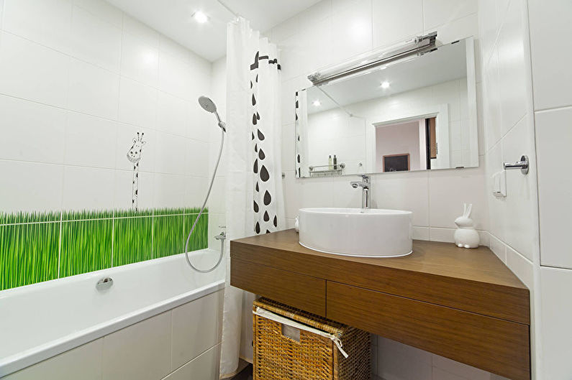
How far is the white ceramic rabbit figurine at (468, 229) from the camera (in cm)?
104.3
